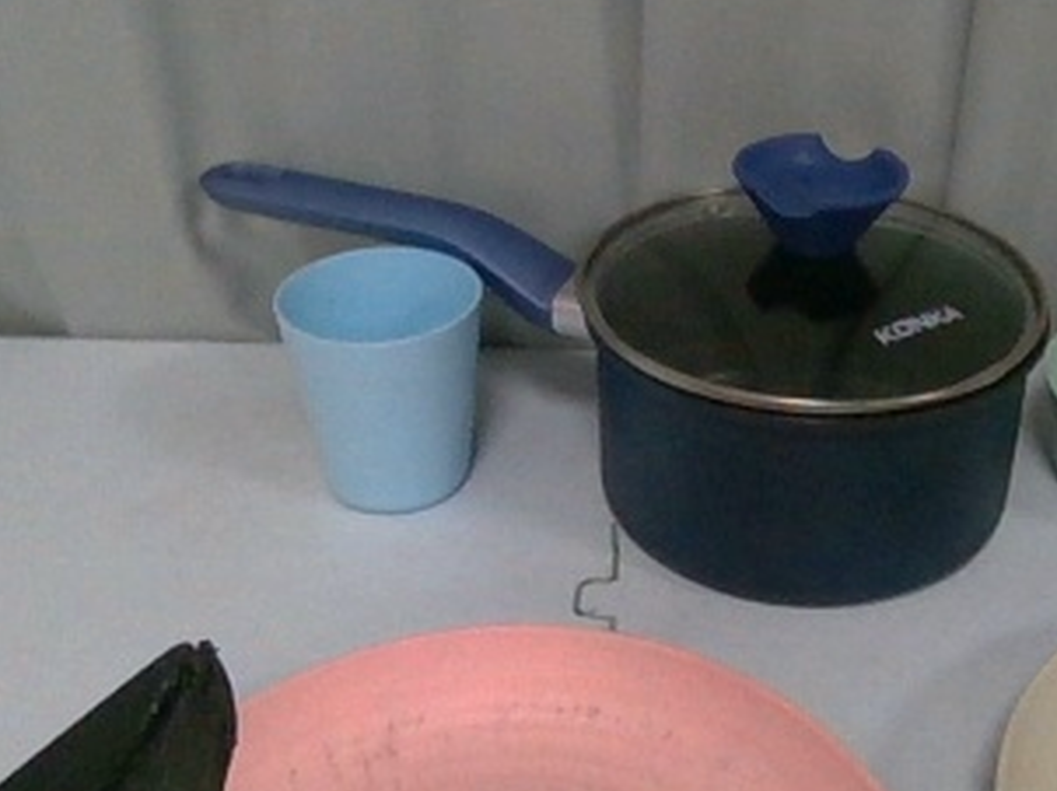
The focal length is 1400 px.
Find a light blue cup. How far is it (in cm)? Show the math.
Location: (358, 393)
Opposite edges: (378, 246), (378, 509)
Size in the image = 509 - 246 = 263 px
Real size ~ 10.3 cm
Depth = focal length * real size / size in the image = 1400 * 10.3 / 263 = 54.8 cm
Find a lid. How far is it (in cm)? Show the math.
Location: (929, 316)
Opposite edges: (578, 289), (1043, 318)
Size in the image = sqrt((1043 - 578)**2 + (318 - 289)**2) = 466 px
Real size ~ 16.7 cm
Depth = focal length * real size / size in the image = 1400 * 16.7 / 466 = 50.2 cm
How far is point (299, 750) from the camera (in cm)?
41.4
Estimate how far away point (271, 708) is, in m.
0.41
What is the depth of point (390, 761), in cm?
42.3
